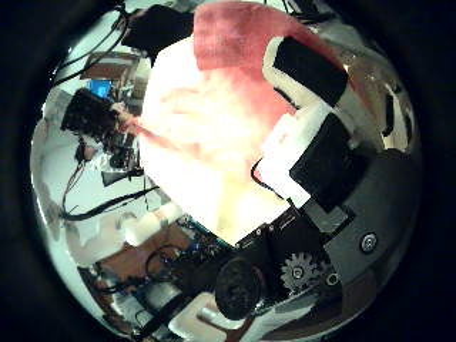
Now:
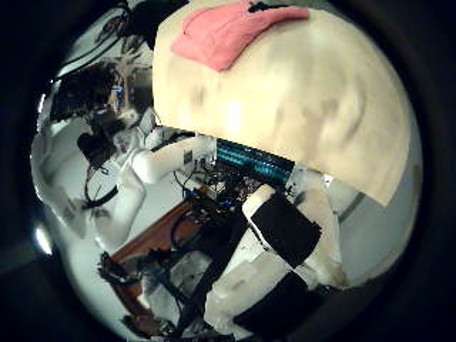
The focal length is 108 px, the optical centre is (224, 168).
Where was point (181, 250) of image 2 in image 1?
[153, 279]
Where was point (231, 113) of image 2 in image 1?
[202, 207]
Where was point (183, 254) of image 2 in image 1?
[154, 283]
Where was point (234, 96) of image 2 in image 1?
[206, 197]
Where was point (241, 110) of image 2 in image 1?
[210, 209]
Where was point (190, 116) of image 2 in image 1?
[169, 185]
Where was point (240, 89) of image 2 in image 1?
[211, 195]
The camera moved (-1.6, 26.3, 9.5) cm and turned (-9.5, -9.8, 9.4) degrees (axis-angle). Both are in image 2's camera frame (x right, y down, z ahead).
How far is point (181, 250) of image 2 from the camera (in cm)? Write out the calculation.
In image 1: (153, 279)
Lens distortion: too large to triangulate
Depth ≈ 49.4 cm
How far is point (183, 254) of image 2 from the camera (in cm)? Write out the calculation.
In image 1: (154, 283)
Lens distortion: too large to triangulate
Depth ≈ 47.9 cm
